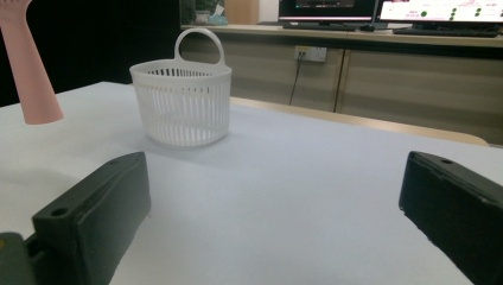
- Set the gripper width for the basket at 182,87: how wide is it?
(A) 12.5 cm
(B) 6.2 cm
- A
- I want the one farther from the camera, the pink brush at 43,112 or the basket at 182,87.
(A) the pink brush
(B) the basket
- B
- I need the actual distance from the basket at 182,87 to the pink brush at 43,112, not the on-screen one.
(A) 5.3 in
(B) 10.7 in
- A
